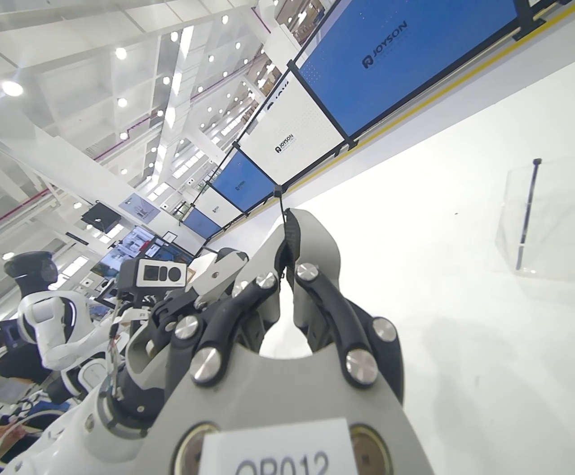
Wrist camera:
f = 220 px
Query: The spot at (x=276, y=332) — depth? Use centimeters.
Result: 35.3 centimeters
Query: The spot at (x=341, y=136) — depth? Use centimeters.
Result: 235.6 centimeters
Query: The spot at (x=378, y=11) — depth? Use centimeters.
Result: 154.6 centimeters
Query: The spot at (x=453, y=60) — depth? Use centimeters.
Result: 160.5 centimeters
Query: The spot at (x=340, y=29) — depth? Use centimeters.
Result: 169.8 centimeters
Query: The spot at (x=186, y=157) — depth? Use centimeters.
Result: 635.7 centimeters
